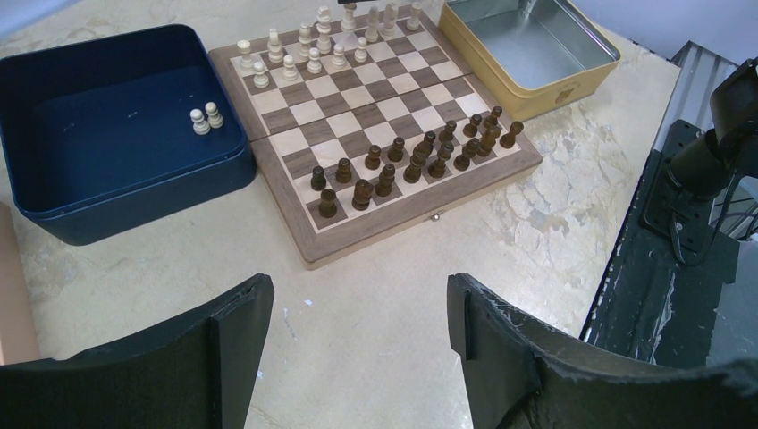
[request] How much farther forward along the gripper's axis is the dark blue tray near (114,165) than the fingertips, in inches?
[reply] Approximately 8.5in.
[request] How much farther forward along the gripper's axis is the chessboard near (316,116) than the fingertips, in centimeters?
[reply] Something like 28.0cm.
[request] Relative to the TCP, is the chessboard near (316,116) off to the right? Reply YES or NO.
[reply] NO.
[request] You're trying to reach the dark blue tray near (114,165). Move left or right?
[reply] The answer is left.
